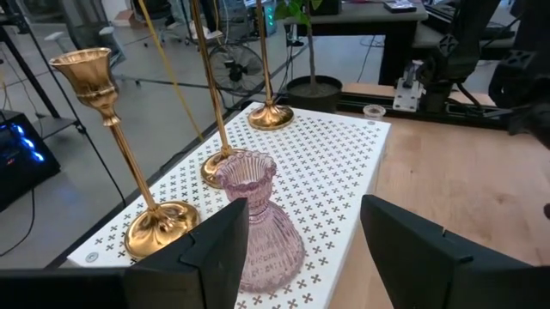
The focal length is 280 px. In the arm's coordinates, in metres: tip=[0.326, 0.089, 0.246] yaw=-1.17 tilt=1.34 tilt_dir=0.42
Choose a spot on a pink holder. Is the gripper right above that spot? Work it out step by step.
Pink holder: at (256, 225)
Spot straight below the gripper: below the picture
Error right in the picture ≈ -0.029 m
Error up in the picture ≈ 0.052 m
Picture right, in the arm's axes = (cos(yaw), sin(yaw)) = (cos(-1.17), sin(-1.17)) = (0.390, -0.921)
Picture up, in the arm's axes = (-sin(yaw), cos(yaw)) = (0.921, 0.390)
Move = error right · picture right + error up · picture up = -0.029 · (0.390, -0.921) + 0.052 · (0.921, 0.390) = (0.037, 0.047) m
New position = tip + move = (0.326, 0.089) + (0.037, 0.047) = (0.363, 0.136) m
Distance to move = √(0.037² + 0.047²) = 0.060 m
Lined up (within 0.02 m)? 0.060 ≥ 0.02, so no
